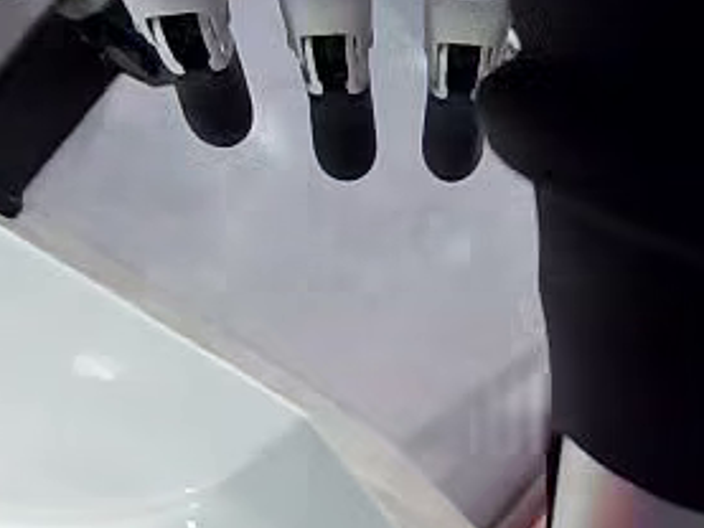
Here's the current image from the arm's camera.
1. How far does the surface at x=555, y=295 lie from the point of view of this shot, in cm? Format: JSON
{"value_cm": 6.7}
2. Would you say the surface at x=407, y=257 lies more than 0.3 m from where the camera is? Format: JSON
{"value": true}
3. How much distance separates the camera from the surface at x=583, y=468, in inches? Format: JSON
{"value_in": 2.8}
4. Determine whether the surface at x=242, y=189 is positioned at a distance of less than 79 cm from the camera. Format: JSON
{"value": true}
